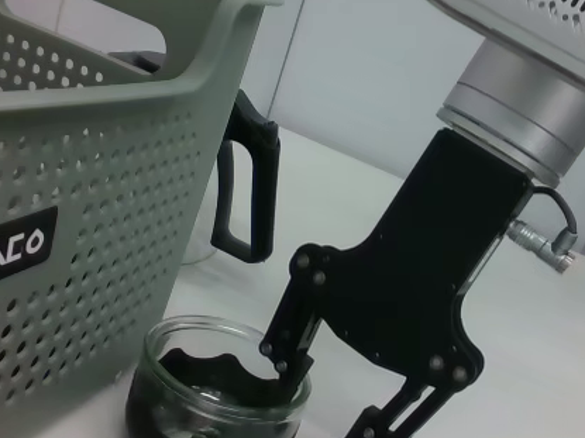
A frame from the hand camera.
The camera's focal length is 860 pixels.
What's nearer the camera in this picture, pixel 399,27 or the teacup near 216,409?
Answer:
The closer one is the teacup near 216,409.
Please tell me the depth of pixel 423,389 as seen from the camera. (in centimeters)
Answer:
I'd say 33.7 cm.
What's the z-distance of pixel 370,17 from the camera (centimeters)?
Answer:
The depth is 95.2 cm.
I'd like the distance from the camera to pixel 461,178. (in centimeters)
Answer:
31.9 cm or so.
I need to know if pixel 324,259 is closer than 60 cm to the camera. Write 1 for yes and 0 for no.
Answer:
1
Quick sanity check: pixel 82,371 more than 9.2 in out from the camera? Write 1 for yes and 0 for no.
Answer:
1
